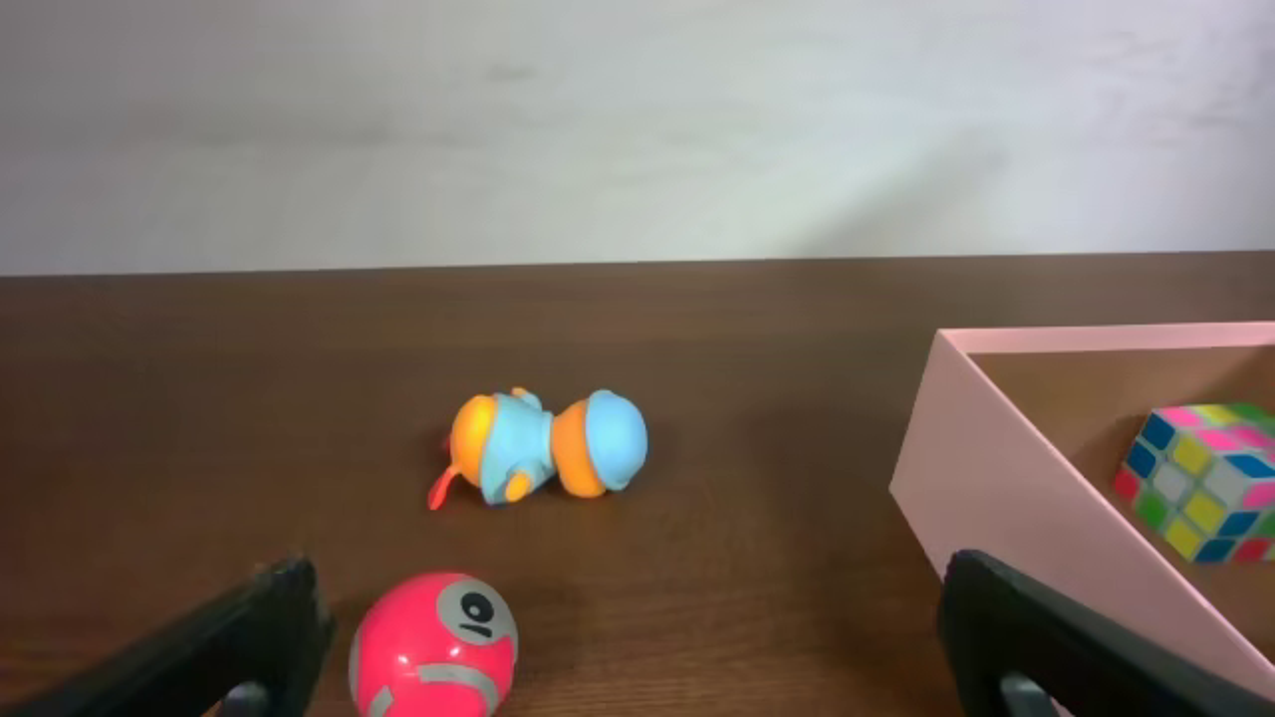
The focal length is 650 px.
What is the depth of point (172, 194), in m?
0.558
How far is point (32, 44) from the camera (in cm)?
49.3
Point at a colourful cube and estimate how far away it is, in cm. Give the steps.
Position in the image: (1198, 471)
Endpoints: (1194, 407), (1194, 560)
Size in pixels = 560 - 407 = 153 px
Physical size ≈ 7.7 cm
Distance = focal length × physical size / size in pixels = 650 × 7.7 / 153 = 32.7 cm
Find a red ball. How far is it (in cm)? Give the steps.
Position in the image: (435, 638)
Endpoints: (353, 645), (516, 645)
Size in pixels = 516 - 353 = 163 px
Physical size ≈ 5.5 cm
Distance = focal length × physical size / size in pixels = 650 × 5.5 / 163 = 21.9 cm
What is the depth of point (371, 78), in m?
0.529
